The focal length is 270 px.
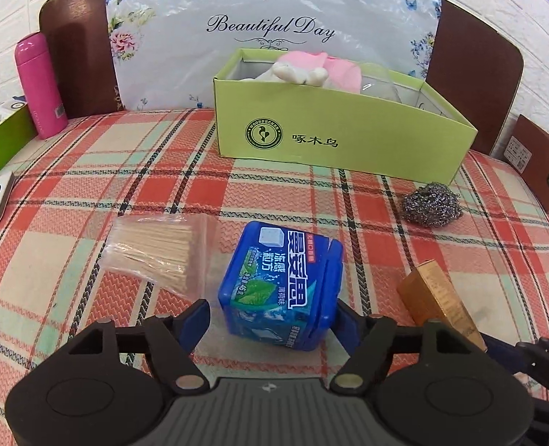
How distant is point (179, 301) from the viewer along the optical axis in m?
0.17

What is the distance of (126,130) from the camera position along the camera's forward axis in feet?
1.04

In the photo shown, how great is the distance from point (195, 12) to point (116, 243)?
321mm

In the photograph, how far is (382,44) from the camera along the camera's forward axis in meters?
0.30

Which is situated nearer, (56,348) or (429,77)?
(56,348)

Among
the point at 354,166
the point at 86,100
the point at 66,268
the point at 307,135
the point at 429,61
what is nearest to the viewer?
the point at 66,268

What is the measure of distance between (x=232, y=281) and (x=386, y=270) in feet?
0.44

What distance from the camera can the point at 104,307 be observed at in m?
0.16

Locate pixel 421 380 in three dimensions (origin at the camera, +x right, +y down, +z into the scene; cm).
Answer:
(3.8, 4.0, 5.3)

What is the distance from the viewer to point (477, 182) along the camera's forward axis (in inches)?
12.19

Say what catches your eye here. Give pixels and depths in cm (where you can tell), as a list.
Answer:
- pink bottle (40, 86)
- toothpick bag (152, 253): 17.6 cm
- green open box (338, 137): 25.2 cm
- blue gum box (283, 282): 12.2 cm
- gold box (439, 297): 15.0 cm

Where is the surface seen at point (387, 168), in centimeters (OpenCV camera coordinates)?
(12.5, -6.1, 27.6)

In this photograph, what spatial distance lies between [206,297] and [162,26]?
14.49 inches

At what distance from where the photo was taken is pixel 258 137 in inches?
10.14

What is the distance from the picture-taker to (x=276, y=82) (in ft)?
0.70

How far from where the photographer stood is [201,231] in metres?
0.20

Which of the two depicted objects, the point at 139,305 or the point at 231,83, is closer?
the point at 139,305

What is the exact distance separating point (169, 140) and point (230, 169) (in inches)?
3.89
